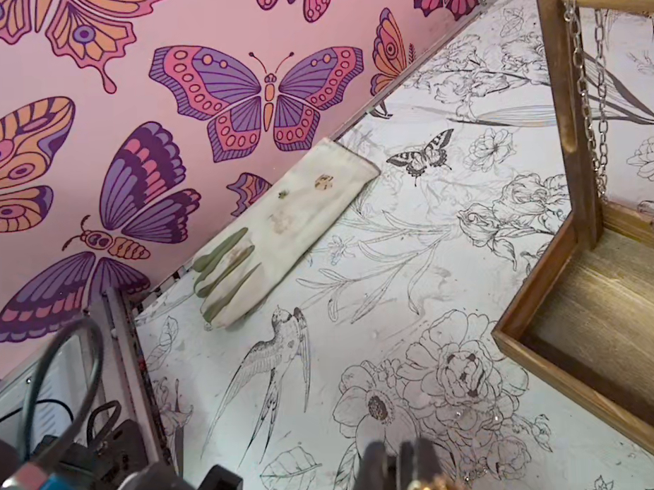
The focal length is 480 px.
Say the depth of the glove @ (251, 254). 0.583 m
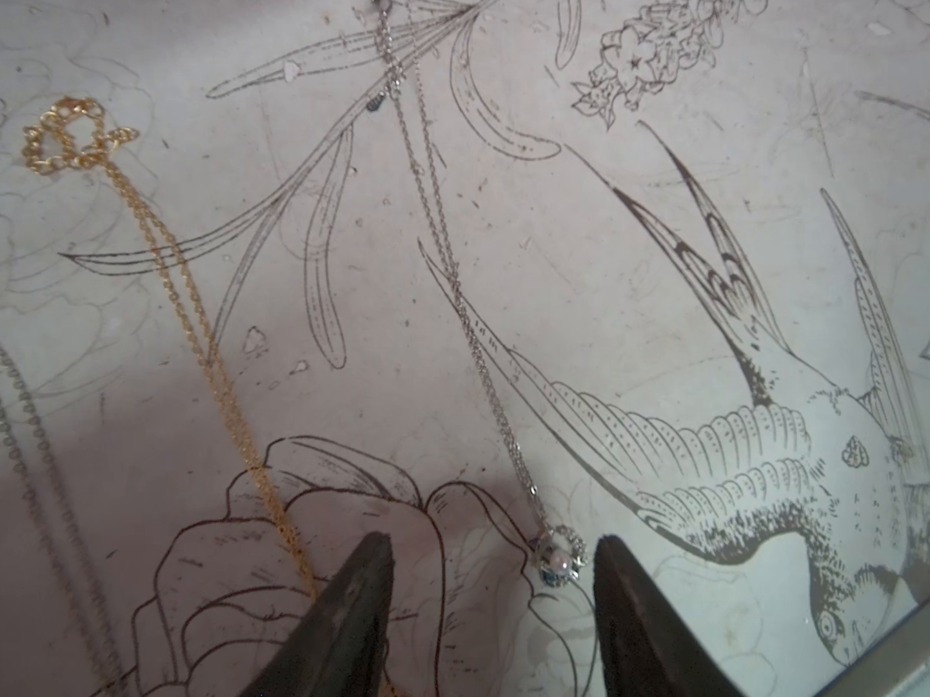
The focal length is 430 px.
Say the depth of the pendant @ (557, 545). 0.119 m
